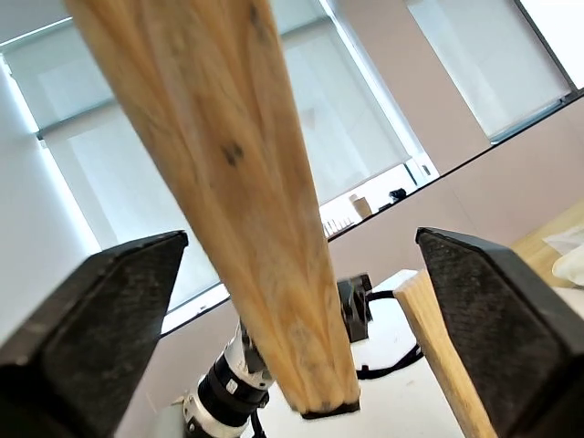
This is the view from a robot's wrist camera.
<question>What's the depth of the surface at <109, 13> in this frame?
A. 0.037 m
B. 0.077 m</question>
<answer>B. 0.077 m</answer>
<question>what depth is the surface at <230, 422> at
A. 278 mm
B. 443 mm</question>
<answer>A. 278 mm</answer>
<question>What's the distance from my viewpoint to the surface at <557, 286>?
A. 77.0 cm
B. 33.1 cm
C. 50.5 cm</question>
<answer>C. 50.5 cm</answer>
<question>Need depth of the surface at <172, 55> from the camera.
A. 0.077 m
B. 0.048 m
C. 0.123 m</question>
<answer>A. 0.077 m</answer>
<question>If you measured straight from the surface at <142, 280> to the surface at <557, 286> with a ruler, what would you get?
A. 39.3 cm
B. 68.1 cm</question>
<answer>B. 68.1 cm</answer>
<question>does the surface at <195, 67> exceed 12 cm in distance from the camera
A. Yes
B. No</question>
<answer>B. No</answer>
